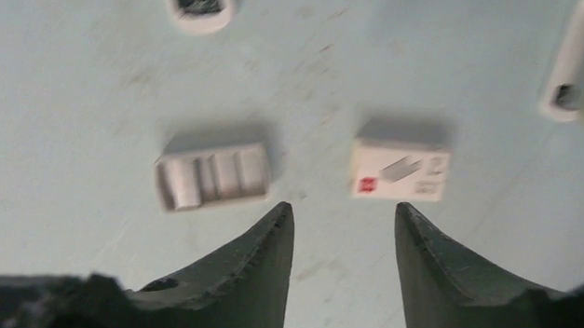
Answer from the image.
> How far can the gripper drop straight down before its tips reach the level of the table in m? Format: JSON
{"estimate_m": 0.086}
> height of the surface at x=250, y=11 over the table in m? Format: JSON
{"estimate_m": 0.000}
